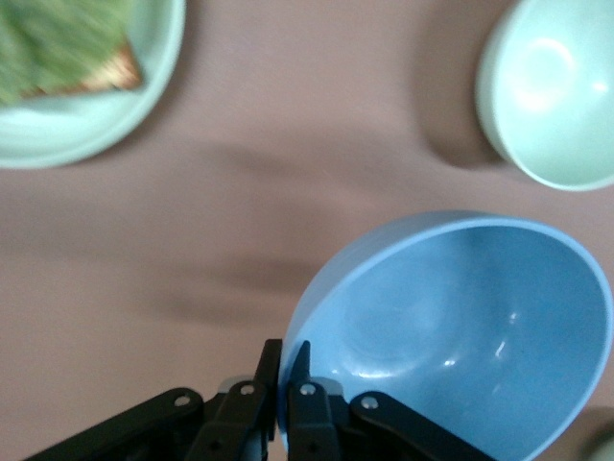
Operator: closest to cam between the blue bowl at <460, 317> and the point at <196, 384>?
Robot: the blue bowl at <460, 317>
